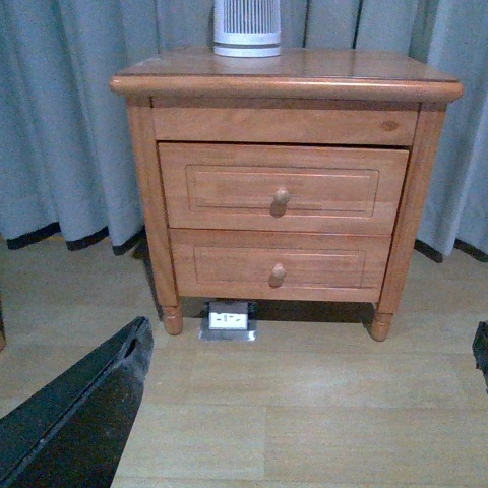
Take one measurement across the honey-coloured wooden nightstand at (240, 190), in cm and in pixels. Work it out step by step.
Physical size: about 42.2 cm
Edge pixels: (140, 188), (424, 196)
Size in pixels = sqrt((424 - 140)^2 + (196 - 188)^2) = 284 px
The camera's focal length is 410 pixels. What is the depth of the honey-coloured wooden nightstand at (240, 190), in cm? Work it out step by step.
Distance = focal length * physical size / size in pixels = 410 * 42.2 / 284 = 60.9 cm
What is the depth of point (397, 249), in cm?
65.5
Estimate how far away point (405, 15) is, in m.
0.748
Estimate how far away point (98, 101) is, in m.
0.782
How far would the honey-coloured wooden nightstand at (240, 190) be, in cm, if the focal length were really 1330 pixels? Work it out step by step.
Distance = focal length * physical size / size in pixels = 1330 * 42.2 / 284 = 197.6 cm
